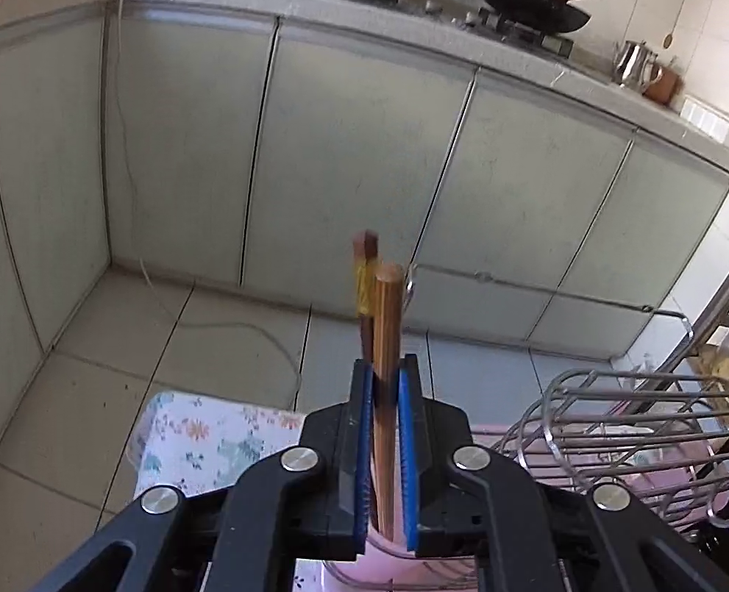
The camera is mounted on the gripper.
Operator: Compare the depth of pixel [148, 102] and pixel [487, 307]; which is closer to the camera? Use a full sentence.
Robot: Between pixel [148, 102] and pixel [487, 307], the lens is nearest to pixel [148, 102].
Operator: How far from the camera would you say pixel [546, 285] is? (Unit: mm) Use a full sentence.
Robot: The distance from the camera to pixel [546, 285] is 1103 mm.
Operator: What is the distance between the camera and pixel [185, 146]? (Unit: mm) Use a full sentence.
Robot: The distance between the camera and pixel [185, 146] comes out to 887 mm.
